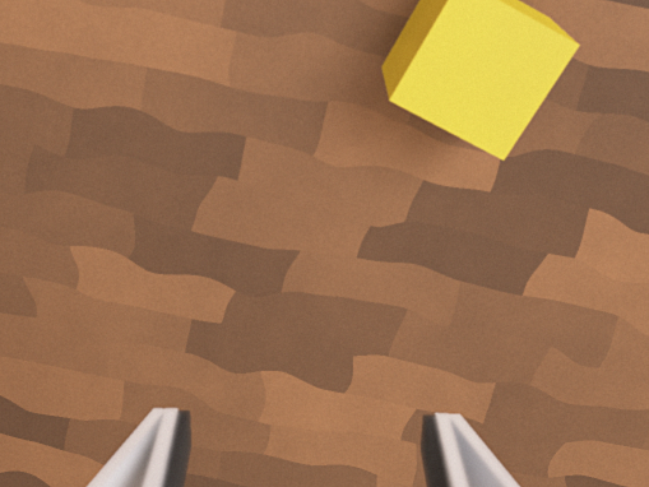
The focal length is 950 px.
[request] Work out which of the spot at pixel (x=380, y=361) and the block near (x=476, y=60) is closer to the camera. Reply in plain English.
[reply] The block near (x=476, y=60) sits closer.
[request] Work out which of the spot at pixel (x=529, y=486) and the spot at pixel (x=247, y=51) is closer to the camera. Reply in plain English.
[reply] The spot at pixel (x=247, y=51) sits closer.
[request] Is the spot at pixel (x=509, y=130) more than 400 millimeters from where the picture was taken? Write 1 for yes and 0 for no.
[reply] 0
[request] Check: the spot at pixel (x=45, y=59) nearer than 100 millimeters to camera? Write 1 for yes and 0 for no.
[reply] 0
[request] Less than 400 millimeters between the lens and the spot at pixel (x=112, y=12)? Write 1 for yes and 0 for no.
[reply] 1
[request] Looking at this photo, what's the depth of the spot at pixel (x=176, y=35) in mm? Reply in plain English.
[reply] Roughly 189 millimeters.
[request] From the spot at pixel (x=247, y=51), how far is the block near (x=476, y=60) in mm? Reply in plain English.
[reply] It comes to 49 millimeters.
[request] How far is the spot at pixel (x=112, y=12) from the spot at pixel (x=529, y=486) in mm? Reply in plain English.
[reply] Just about 149 millimeters.
